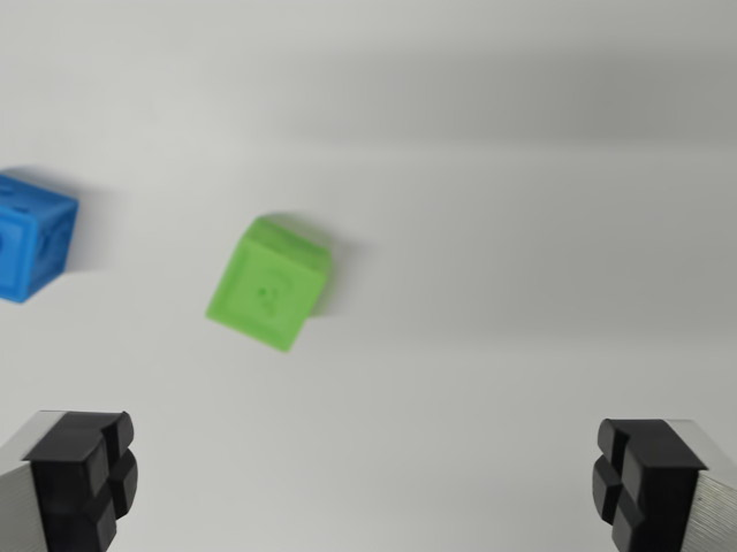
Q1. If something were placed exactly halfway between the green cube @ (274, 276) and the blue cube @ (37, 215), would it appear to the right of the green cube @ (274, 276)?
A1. no

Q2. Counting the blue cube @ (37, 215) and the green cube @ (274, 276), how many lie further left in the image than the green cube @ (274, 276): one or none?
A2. one

